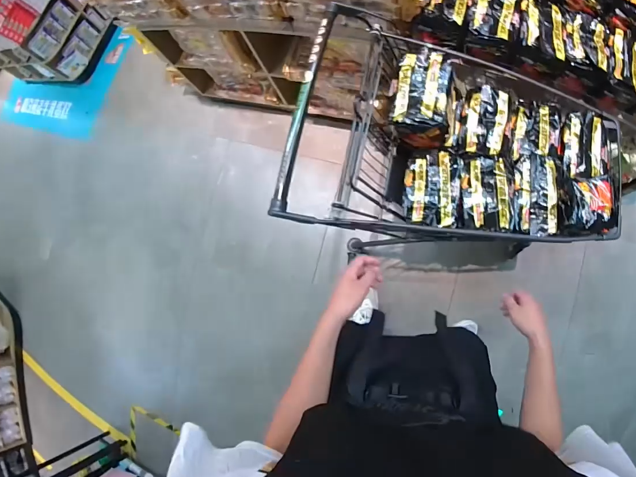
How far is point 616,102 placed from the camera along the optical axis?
0.629 metres

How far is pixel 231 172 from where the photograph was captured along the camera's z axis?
1601 millimetres

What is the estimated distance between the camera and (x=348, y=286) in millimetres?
578

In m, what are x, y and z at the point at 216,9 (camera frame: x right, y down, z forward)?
(-0.334, -0.643, 0.851)

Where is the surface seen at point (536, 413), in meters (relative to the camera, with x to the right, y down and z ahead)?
(0.317, 0.282, 0.421)

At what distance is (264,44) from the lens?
1.043 meters

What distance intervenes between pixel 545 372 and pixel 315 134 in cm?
127.8

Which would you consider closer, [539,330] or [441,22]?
[539,330]

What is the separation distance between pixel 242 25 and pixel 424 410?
1060 millimetres

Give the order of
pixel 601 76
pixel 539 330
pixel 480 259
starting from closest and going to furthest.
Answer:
1. pixel 539 330
2. pixel 601 76
3. pixel 480 259

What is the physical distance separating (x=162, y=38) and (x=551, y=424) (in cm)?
164.4

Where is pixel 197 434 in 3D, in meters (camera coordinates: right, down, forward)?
(-0.149, 0.222, 0.348)

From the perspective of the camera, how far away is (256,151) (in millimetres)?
1609

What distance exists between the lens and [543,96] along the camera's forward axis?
0.765 meters

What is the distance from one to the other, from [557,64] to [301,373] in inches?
34.11

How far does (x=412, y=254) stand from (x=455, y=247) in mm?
185

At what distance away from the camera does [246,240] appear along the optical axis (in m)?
1.552

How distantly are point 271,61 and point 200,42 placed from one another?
29.6cm

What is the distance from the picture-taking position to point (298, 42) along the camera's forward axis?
3.625 ft

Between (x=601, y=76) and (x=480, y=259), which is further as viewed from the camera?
(x=480, y=259)

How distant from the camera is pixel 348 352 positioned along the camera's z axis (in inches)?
22.53

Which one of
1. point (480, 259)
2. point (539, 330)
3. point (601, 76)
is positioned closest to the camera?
point (539, 330)

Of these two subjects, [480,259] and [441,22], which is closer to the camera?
[441,22]
